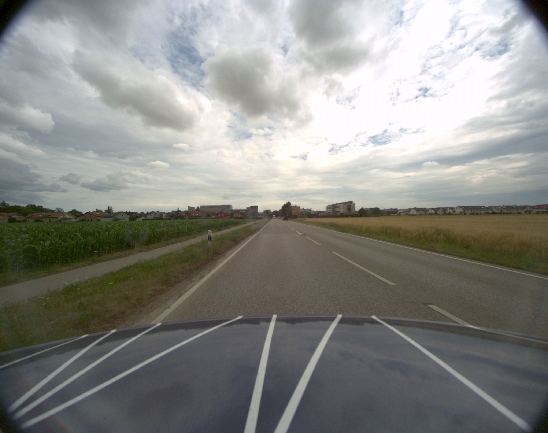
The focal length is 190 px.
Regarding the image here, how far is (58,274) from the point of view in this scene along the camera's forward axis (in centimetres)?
678

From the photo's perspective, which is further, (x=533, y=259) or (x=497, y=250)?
(x=497, y=250)

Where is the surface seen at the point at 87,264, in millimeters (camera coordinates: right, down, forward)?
(-7737, 1902, 7955)

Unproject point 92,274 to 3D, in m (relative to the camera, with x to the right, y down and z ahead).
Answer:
(-6.39, 1.97, 6.74)

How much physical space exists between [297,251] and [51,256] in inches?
404

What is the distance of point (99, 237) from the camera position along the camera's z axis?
10462 mm

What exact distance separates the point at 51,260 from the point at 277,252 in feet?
30.0

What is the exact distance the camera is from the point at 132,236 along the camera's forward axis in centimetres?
1198

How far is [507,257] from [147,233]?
1822 centimetres

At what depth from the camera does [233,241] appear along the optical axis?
11170 millimetres

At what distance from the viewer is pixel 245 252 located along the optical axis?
30.4 feet

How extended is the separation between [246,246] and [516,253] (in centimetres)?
1082

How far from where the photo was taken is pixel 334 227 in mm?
23979

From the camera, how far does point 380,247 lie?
1009 cm

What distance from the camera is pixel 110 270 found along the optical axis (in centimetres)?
724

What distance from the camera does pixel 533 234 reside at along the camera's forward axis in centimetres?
864

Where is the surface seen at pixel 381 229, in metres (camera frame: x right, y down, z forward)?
(8.05, 0.86, 14.56)

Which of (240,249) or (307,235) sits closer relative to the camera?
(240,249)

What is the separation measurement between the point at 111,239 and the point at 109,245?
0.35m

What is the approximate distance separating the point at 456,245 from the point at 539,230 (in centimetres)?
546

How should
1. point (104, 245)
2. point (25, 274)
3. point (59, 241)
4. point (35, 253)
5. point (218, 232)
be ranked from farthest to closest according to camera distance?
point (218, 232) → point (104, 245) → point (59, 241) → point (35, 253) → point (25, 274)

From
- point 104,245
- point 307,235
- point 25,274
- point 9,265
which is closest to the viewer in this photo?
point 9,265

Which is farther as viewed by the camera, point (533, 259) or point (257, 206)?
point (257, 206)
